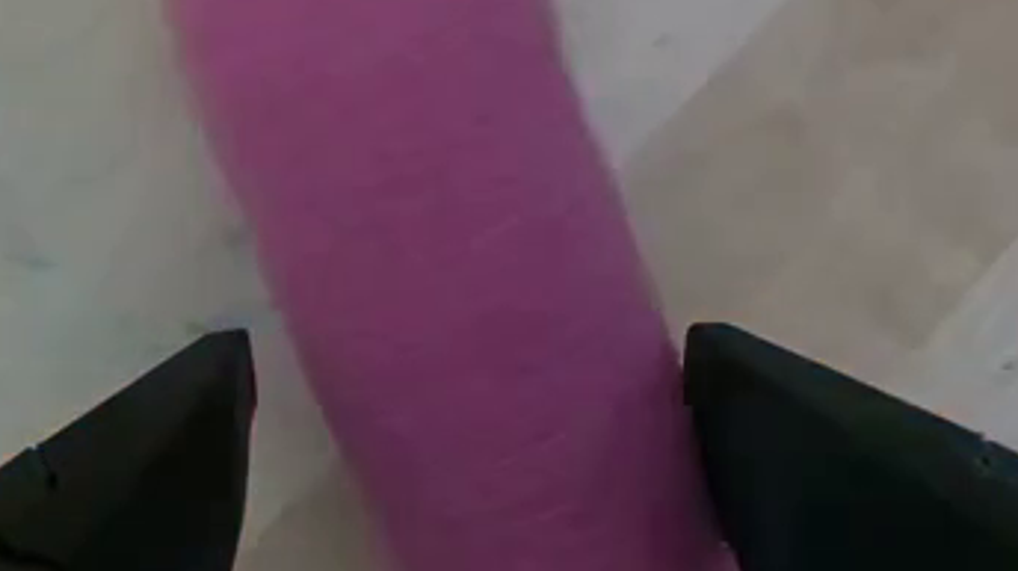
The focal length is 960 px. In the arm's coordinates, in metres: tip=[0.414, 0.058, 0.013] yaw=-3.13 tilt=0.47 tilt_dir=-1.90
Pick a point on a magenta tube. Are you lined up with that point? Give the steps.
Magenta tube: pixel (448, 300)
Where the gripper would land: (472, 357)
Error right in the picture ~ -0.004 m
Error up in the picture ~ 0.007 m
Picture right, in the arm's axes = (cos(yaw), sin(yaw)) = (cos(-3.13), sin(-3.13)) = (-1.000, -0.012)
Picture up, in the arm's axes = (-sin(yaw), cos(yaw)) = (0.012, -1.000)
Move = error right * picture right + error up * picture up = -0.004 * (-1.000, -0.012) + 0.007 * (0.012, -1.000) = (0.004, -0.007) m
Goal = tip + move = (0.414, 0.058) + (0.004, -0.007) = (0.418, 0.051) m
Distance to move = sqrt(0.004**2 + (-0.007)**2) = 0.008 m
Lined up (within 0.02 m)? 0.008 < 0.02, so yes
